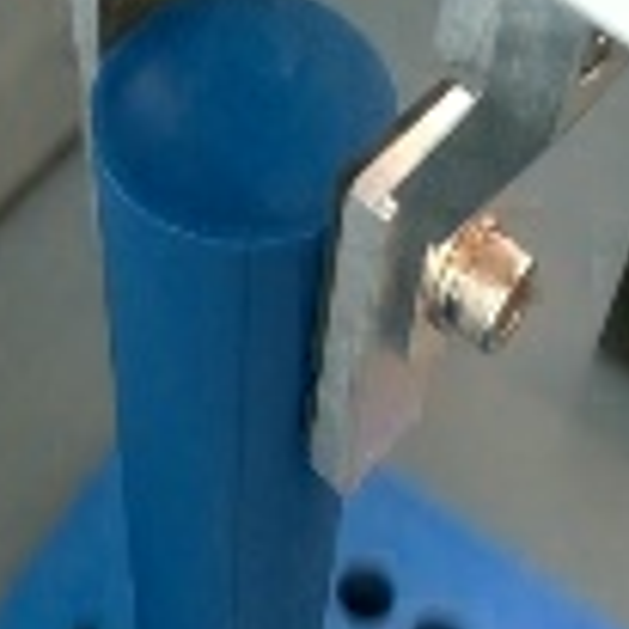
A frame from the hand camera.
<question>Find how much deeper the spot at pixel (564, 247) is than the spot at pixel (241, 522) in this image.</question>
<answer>32.7 cm</answer>
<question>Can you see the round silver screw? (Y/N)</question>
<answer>Y</answer>
